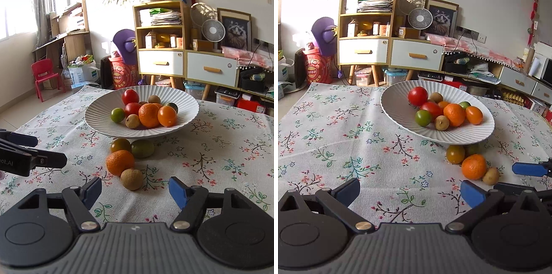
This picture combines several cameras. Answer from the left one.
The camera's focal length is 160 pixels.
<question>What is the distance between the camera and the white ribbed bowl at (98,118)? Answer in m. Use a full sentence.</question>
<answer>Looking through the camera, the white ribbed bowl at (98,118) is about 0.281 meters away.</answer>
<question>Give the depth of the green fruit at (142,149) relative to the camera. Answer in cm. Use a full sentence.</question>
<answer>Relative to the camera, the green fruit at (142,149) sits at a depth of 21.9 centimeters.</answer>
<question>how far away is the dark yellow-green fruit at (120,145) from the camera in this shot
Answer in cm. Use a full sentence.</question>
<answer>Looking through the camera, the dark yellow-green fruit at (120,145) is about 22.5 centimeters away.</answer>
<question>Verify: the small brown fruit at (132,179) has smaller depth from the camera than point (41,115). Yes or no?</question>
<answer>Yes.</answer>
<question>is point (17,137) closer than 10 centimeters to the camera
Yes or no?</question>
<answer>No.</answer>
